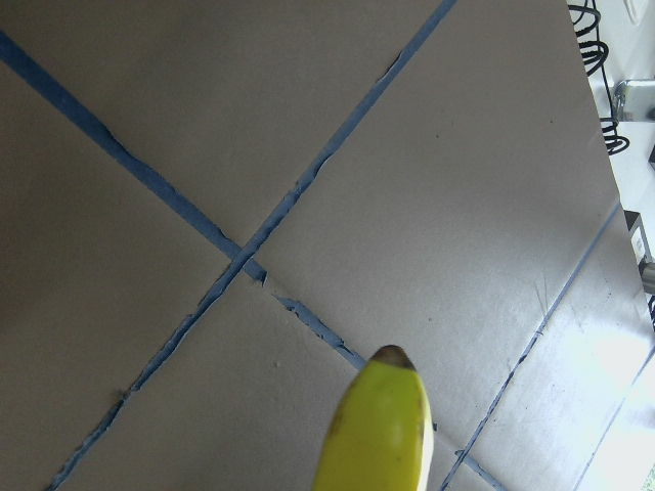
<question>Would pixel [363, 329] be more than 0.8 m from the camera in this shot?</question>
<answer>No.</answer>
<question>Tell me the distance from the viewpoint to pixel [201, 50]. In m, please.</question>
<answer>Approx. 0.267 m.</answer>
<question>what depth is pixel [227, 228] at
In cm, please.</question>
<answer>Approx. 30.2 cm.</answer>
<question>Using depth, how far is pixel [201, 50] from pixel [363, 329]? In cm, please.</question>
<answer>Approx. 24.6 cm.</answer>
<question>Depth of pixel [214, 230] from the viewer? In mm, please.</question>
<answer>Approx. 297 mm.</answer>
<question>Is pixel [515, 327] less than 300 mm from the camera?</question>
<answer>No.</answer>
